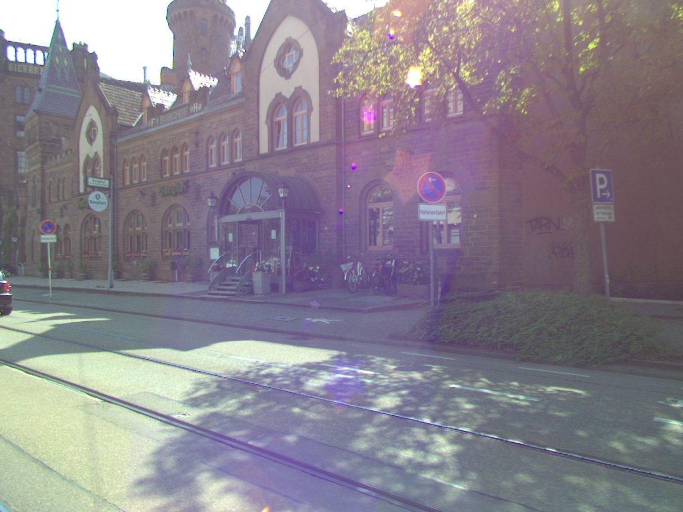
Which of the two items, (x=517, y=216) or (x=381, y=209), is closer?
(x=517, y=216)

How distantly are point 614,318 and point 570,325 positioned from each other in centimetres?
64

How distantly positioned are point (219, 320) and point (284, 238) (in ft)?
25.0

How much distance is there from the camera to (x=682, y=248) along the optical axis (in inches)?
726

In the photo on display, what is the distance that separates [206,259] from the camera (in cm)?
2361

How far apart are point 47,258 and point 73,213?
20.0 ft

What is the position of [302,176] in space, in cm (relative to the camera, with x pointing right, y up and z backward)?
(-153, 299, -1911)

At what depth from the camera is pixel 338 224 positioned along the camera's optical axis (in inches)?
717

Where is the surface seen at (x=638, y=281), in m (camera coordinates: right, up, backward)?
(8.53, -0.72, -14.63)

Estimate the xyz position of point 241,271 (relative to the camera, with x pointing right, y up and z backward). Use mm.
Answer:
(-3875, -563, -19013)

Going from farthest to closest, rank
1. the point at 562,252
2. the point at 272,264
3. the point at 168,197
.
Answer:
the point at 168,197 > the point at 272,264 > the point at 562,252

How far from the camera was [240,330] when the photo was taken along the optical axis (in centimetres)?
1190

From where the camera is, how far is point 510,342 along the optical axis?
817cm

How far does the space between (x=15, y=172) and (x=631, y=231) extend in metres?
52.5

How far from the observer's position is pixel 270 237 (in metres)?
20.7

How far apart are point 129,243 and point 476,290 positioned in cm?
2130

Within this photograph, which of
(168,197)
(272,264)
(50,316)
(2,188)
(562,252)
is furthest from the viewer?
(2,188)

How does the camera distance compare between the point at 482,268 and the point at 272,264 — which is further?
the point at 272,264

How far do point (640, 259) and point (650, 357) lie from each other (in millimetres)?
11962

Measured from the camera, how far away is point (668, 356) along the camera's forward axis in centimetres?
724

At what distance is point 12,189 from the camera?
4761 cm

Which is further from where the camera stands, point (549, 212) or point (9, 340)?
point (549, 212)

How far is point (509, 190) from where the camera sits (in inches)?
591
